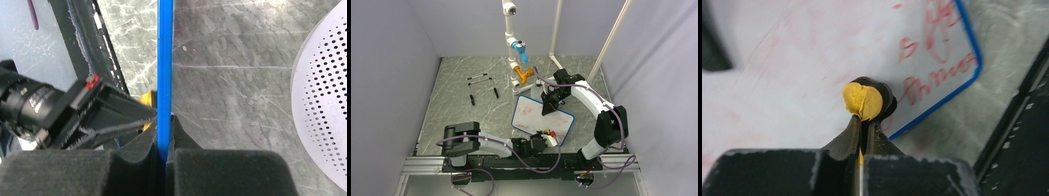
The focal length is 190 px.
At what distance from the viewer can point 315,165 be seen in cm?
22.2

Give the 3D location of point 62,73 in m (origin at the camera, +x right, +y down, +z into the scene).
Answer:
(-0.256, -0.057, 0.437)

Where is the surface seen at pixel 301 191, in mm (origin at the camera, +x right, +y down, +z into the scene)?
(160, 116, 235)

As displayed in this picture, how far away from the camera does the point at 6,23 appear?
525mm

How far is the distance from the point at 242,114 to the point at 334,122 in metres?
0.109

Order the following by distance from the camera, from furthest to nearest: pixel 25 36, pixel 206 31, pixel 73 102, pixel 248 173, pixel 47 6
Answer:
1. pixel 25 36
2. pixel 47 6
3. pixel 206 31
4. pixel 73 102
5. pixel 248 173

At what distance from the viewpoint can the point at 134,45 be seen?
0.319 m

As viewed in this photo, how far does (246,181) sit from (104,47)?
370 millimetres

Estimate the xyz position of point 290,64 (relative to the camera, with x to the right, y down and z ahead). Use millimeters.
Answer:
(133, -38, 213)

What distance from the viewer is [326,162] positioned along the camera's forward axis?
15.9 centimetres

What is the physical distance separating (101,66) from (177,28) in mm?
179

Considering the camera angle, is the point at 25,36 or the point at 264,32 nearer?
the point at 264,32

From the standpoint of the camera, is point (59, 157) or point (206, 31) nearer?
point (59, 157)

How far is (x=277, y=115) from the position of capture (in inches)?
9.10

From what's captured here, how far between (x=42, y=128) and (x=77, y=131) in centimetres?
3.1

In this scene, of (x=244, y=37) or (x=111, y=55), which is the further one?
(x=111, y=55)

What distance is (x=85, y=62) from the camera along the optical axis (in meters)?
0.386

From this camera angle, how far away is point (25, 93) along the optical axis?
7.93 inches

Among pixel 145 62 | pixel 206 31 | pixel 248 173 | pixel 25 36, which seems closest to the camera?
pixel 248 173

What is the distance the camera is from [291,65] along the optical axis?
0.696 ft

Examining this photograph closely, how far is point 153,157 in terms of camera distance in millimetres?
70

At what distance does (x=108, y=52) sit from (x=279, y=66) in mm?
285

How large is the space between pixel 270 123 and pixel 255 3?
0.145m
